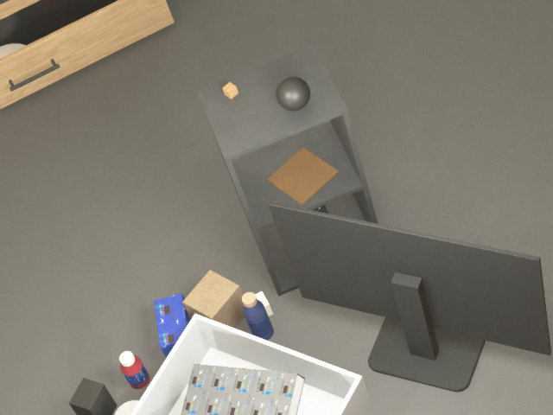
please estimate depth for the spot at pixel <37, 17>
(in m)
3.65
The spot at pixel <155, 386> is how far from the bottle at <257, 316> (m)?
0.26
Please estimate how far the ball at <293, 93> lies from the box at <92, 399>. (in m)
0.77
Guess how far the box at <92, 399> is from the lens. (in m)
2.84
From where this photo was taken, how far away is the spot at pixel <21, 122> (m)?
3.51
